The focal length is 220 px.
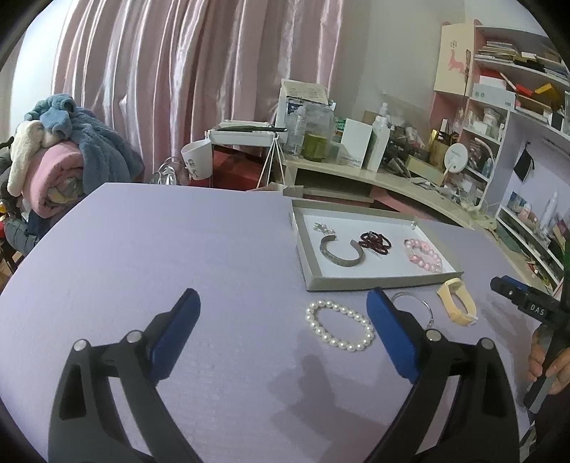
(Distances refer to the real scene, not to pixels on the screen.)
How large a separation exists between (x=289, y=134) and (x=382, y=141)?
0.39 meters

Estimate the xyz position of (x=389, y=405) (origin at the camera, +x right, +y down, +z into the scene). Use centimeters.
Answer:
(10.0, 16.4, 14.2)

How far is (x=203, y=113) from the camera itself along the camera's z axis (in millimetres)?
870

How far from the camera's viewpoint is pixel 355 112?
100.6 centimetres

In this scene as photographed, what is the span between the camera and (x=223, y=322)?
202 millimetres

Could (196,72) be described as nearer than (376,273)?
No

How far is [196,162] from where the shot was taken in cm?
58.2

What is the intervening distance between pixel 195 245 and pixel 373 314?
0.838 ft

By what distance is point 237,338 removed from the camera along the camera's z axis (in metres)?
0.19

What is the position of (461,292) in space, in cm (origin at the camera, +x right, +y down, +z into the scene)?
(28.1, 9.4, 25.4)

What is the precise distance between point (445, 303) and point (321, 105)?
31.45 inches

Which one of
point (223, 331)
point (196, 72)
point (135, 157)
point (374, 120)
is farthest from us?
point (374, 120)

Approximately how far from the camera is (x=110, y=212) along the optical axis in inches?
12.38

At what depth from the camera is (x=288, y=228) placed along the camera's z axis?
0.36 meters

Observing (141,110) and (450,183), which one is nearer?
(141,110)

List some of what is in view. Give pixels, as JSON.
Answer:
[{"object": "silver ring", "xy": [415, 306]}]

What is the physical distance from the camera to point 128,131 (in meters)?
0.83

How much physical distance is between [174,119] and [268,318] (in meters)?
0.99
